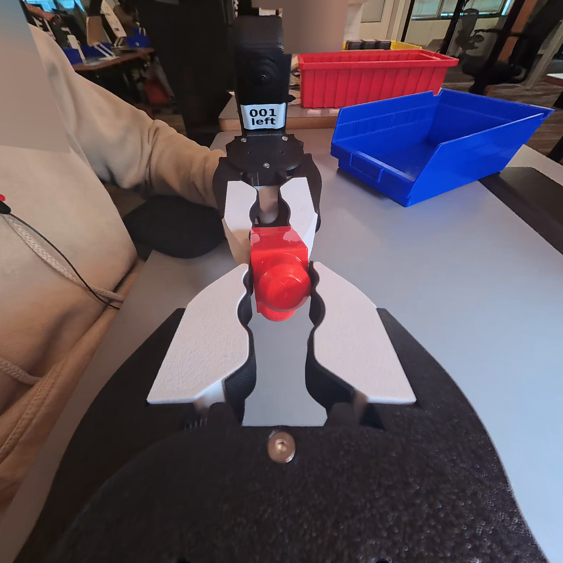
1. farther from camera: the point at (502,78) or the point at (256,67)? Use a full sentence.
Of the point at (502,78) and the point at (256,67), the one farther from the camera is the point at (502,78).
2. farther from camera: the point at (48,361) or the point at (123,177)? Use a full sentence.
Of the point at (48,361) and the point at (123,177), the one farther from the camera is the point at (123,177).
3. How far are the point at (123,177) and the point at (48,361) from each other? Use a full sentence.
A string stretched from the point at (123,177) to the point at (48,361) would measure 26.7cm.
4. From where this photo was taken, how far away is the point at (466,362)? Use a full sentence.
The z-distance from the camera to the point at (466,362) is 22.1cm.
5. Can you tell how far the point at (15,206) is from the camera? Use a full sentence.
Along the camera's viewing axis, the point at (15,206) is 20.5cm out.
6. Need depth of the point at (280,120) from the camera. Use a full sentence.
The picture puts the point at (280,120) at a depth of 22.0cm.
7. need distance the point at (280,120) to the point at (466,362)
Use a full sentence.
The straight-line distance between the point at (280,120) and the point at (466,362) is 28.5cm.
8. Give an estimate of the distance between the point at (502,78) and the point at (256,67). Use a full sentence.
The Euclidean distance from the point at (502,78) to the point at (256,67) measures 374.9cm.
